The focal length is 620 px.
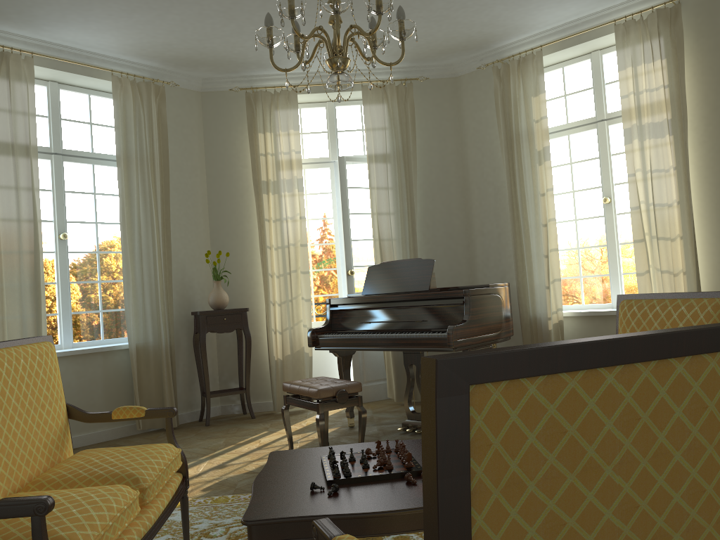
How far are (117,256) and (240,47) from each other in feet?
7.88

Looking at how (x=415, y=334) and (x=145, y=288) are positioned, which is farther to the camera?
(x=145, y=288)

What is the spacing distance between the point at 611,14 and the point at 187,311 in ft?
16.3

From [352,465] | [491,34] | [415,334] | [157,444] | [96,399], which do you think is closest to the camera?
[352,465]

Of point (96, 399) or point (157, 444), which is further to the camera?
point (96, 399)

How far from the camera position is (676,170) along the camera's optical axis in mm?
5220

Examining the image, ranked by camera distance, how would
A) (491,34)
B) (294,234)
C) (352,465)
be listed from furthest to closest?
(294,234) → (491,34) → (352,465)

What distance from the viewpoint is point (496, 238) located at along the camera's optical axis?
6585mm

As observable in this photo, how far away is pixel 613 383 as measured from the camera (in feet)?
3.06

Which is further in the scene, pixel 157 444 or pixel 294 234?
pixel 294 234

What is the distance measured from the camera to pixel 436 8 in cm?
542

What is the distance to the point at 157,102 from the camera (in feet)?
20.4

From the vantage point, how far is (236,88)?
22.2ft

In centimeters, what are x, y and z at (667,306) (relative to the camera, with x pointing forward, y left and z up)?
(266, -131, -15)

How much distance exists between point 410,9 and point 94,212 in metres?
3.56

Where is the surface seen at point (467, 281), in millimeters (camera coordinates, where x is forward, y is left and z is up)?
(6801, -1170, -127)

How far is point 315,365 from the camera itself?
276 inches

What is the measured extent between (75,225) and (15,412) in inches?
155

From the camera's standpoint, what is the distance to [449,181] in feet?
22.4

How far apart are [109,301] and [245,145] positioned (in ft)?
7.07

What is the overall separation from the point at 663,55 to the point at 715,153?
0.93 meters

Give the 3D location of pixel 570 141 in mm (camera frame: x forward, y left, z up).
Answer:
(6346, -2143, 1306)

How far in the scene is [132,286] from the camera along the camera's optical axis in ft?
19.4
